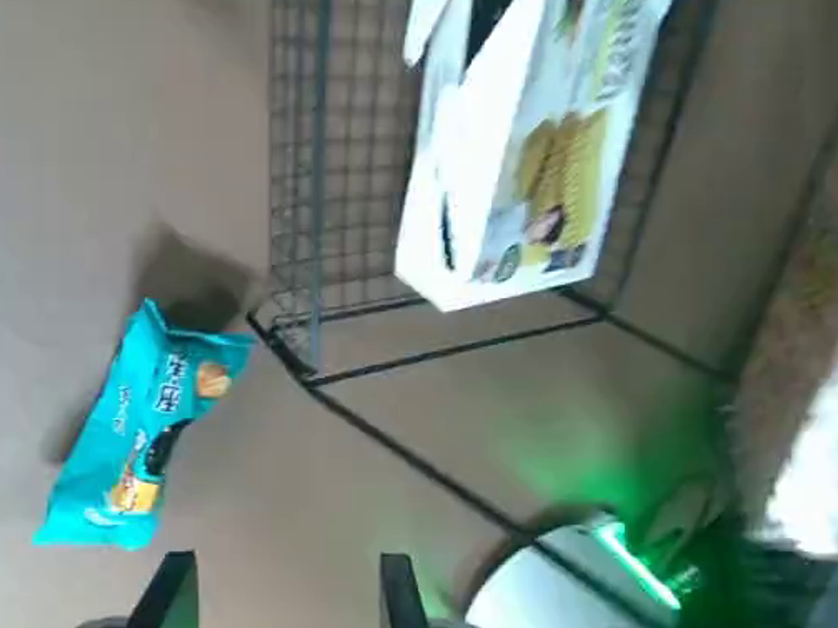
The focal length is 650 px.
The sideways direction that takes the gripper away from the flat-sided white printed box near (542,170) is left.
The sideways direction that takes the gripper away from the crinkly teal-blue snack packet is right.
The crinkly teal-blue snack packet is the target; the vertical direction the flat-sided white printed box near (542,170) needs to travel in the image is down.
